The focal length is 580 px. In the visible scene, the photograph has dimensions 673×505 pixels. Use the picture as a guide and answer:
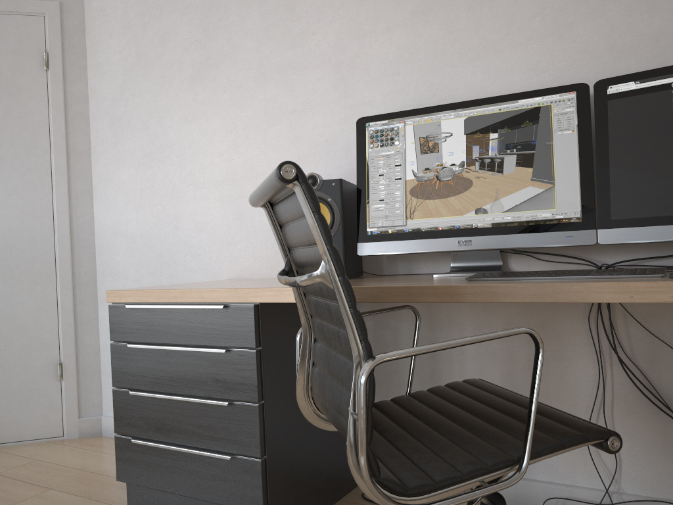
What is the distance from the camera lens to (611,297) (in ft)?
3.84

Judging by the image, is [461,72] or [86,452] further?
[86,452]

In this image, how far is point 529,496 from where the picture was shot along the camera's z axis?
5.99 ft

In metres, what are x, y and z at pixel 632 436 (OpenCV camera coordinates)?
(0.86, 0.53, 1.69)

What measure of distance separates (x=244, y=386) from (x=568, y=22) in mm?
1442

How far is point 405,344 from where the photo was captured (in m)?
2.05

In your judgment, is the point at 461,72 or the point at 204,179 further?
the point at 204,179

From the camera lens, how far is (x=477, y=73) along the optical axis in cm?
190

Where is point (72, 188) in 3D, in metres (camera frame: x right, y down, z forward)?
(-1.29, -0.31, 2.86)

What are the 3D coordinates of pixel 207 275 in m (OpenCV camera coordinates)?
(-0.56, 0.10, 2.51)

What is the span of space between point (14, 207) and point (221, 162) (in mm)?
1121

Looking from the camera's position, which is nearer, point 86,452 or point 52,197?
point 86,452

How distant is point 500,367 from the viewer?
6.17ft

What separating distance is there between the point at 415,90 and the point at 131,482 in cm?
162

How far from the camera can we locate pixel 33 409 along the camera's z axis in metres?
2.80

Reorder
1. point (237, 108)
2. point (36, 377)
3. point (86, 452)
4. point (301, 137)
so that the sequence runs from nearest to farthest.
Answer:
point (301, 137) → point (237, 108) → point (86, 452) → point (36, 377)

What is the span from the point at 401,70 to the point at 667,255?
1.03 metres

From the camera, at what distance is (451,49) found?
1.94 m

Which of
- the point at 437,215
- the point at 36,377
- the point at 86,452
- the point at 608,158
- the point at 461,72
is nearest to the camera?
the point at 608,158

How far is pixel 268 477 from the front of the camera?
5.39 ft

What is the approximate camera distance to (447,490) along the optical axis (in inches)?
39.5

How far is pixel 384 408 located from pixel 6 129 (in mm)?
2370

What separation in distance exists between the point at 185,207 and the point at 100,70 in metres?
0.88
